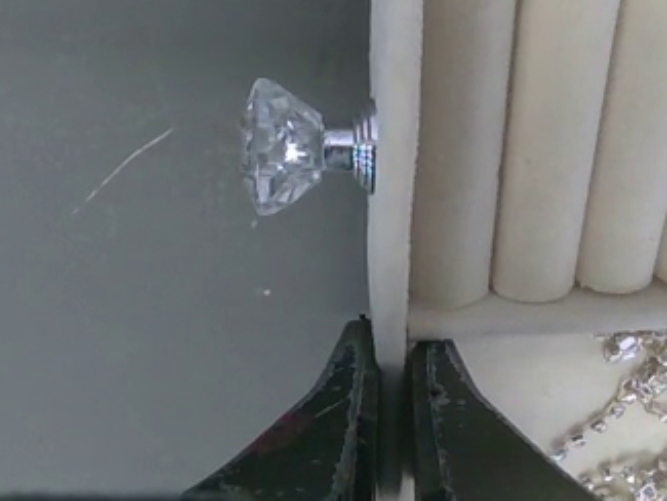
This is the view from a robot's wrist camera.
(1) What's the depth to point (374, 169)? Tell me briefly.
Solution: Point (374, 169) lies at roughly 122mm from the camera.
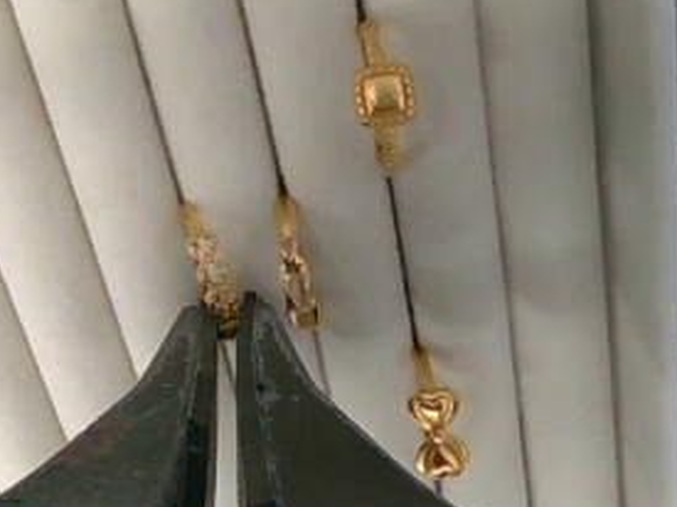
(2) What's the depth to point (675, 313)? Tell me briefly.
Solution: Point (675, 313) lies at roughly 143mm from the camera.
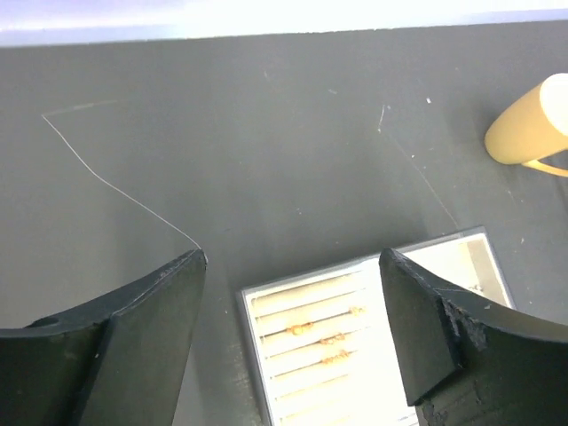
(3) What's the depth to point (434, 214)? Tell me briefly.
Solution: Point (434, 214) lies at roughly 430mm from the camera.
